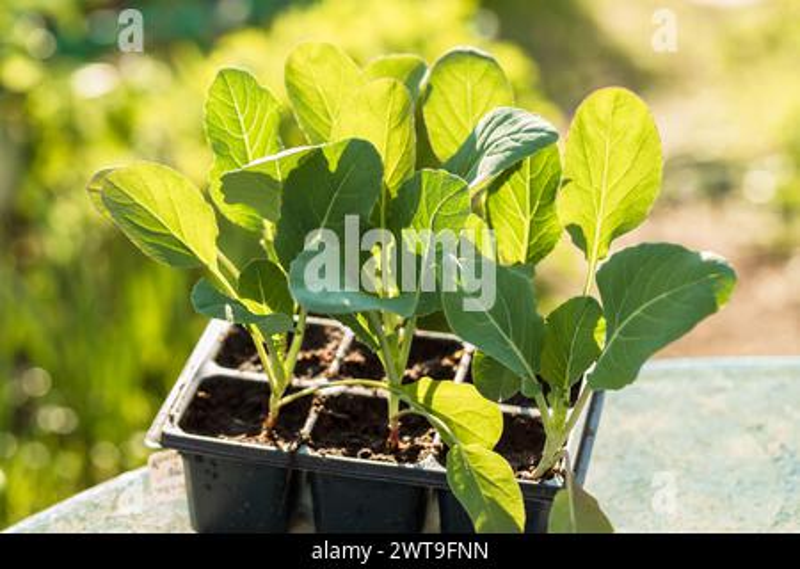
> Say the depth of the plant stem at pixel <390, 377>. [centimeters]
81.9 centimeters
> the camera and the black plastic seedling tray less than 65 centimeters apart?
no
> Which of pixel <710, 392> or the broad green leaf at pixel <608, 169> is the shorter distance from the camera?
the broad green leaf at pixel <608, 169>
> Distance, the broad green leaf at pixel <608, 169> to the black plastic seedling tray at pixel <329, 479> in centimeters?
16.6 centimeters
> distance pixel <212, 354> and the plant stem at pixel <390, 377>
[centimeters]
10.3 centimeters
